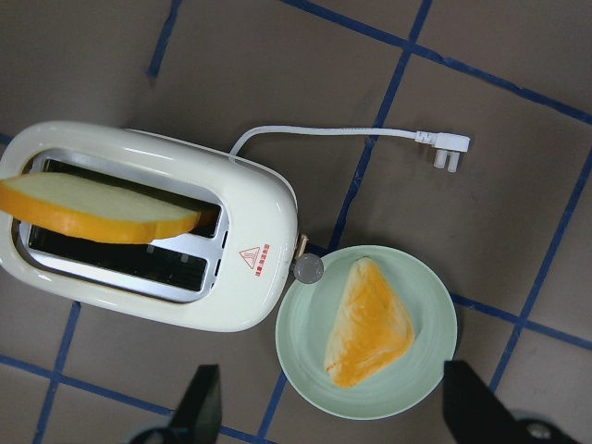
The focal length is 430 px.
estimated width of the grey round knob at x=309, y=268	0.9 inches
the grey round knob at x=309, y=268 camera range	13.3 inches
